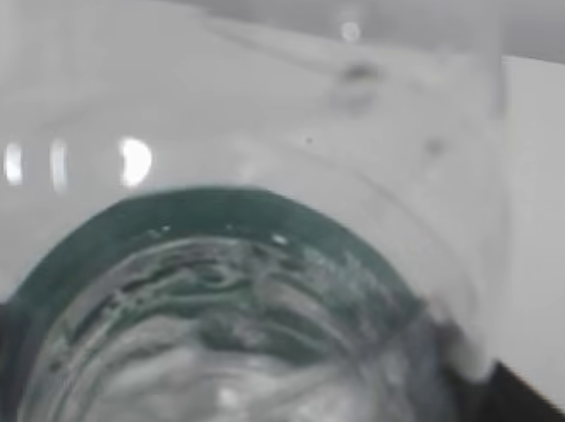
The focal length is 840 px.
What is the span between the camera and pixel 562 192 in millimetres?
265

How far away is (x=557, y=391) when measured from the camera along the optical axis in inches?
8.03

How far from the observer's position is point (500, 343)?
21.7cm

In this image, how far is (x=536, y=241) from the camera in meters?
0.248

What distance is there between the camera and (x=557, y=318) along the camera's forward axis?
22.3cm

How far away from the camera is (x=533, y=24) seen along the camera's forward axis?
0.351 m

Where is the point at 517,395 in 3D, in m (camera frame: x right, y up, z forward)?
(0.025, -0.020, 0.095)

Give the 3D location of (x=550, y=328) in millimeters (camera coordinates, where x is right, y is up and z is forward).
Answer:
(67, -29, 220)

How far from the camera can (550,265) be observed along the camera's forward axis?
0.785ft

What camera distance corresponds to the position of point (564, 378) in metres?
0.207

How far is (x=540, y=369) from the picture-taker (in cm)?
21.0
